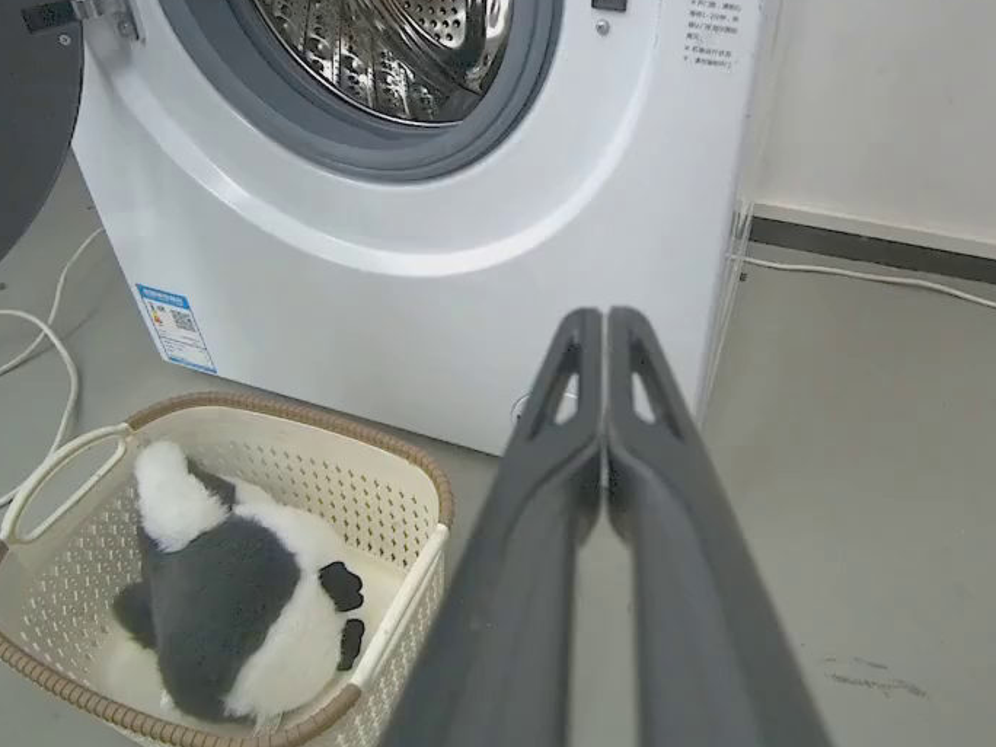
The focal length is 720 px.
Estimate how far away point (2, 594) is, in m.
0.475
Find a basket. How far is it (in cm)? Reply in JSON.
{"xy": [341, 471], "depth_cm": 60.7}
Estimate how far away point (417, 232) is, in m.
0.602
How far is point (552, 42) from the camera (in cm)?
48.2
